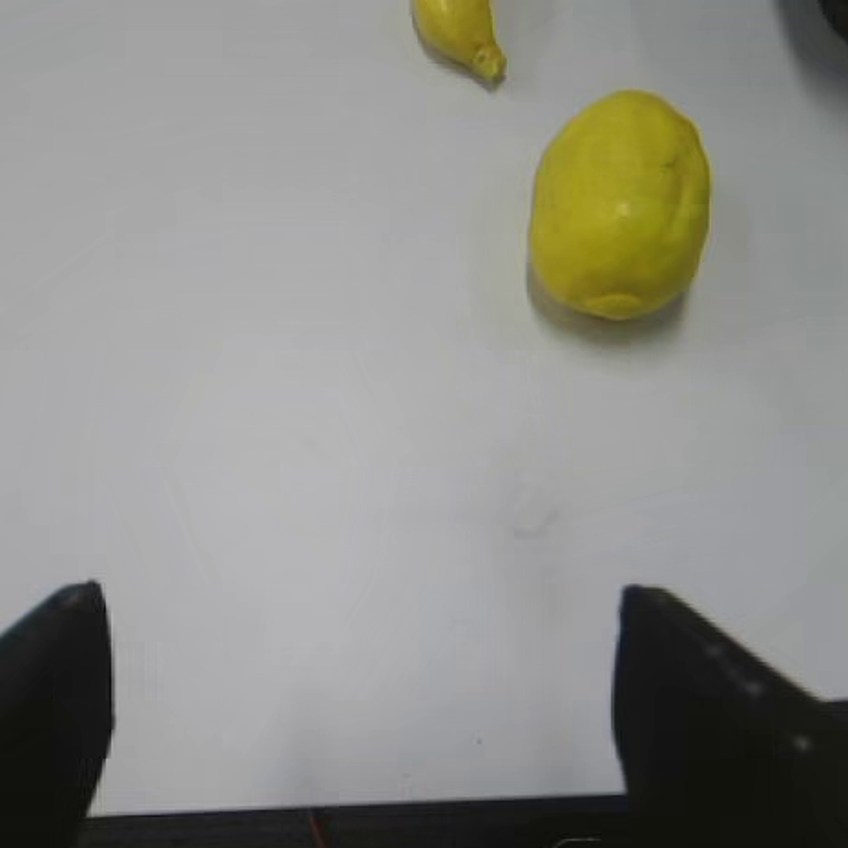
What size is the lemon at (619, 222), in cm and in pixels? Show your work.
True size ≈ 8.1 cm
Edge pixels: (609, 318), (634, 92)
Size in the image = √((634 - 609)² + (318 - 92)²) = 227 px
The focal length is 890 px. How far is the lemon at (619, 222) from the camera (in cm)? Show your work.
Distance from the camera = focal length × true size / size in the image = 890 × 8.1 / 227 = 31.8 cm
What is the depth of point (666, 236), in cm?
31.0
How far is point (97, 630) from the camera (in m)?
0.11
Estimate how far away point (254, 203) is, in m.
0.40
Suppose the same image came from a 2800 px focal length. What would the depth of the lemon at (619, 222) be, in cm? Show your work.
Distance from the camera = focal length × true size / size in the image = 2800 × 8.1 / 227 = 99.9 cm
